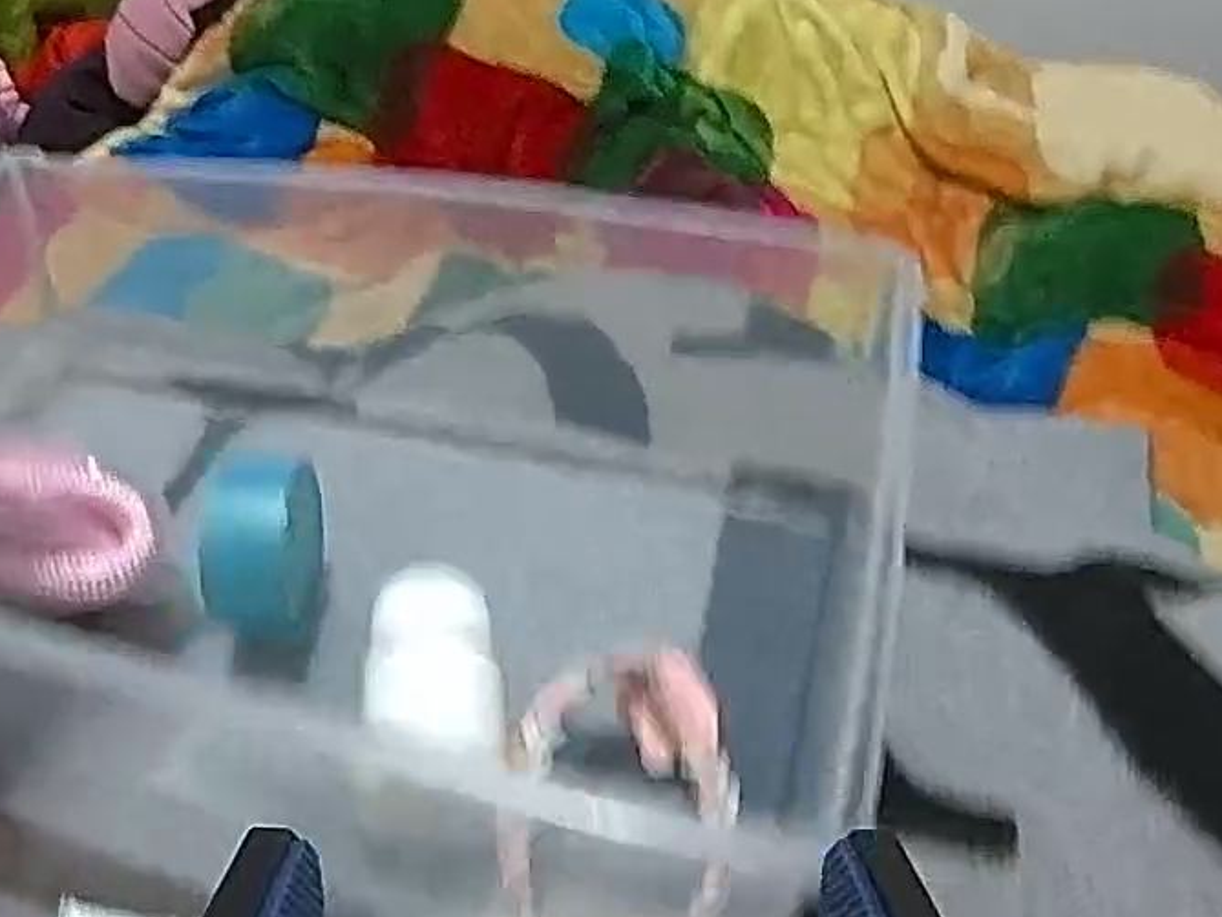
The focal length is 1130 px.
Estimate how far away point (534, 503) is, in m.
0.288
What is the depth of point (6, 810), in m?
0.219
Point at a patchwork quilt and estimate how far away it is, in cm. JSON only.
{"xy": [1127, 245], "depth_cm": 60.1}
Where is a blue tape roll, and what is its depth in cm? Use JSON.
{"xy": [254, 501], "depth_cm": 23.2}
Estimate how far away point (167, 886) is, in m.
0.210
